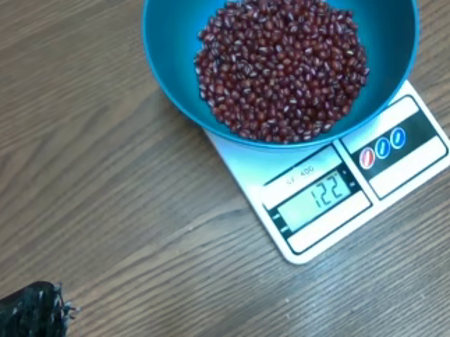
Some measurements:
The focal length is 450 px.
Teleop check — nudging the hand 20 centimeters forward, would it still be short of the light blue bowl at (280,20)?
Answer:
yep
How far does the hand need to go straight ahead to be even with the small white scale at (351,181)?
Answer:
Approx. 21.8 centimeters.
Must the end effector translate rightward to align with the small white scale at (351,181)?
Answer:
yep
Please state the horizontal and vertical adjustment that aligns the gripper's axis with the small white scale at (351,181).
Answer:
4.9 centimeters to the right and 9.6 centimeters down.
